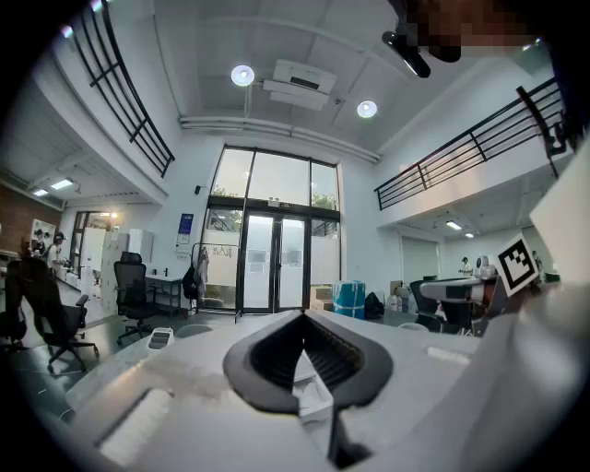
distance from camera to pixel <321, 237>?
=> 129.2 in
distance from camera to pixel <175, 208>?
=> 88.8 in
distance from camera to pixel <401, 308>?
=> 111.2 in
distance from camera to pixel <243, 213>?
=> 112.2 in
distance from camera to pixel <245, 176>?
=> 119.8 in
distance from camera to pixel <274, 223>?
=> 120.5 in
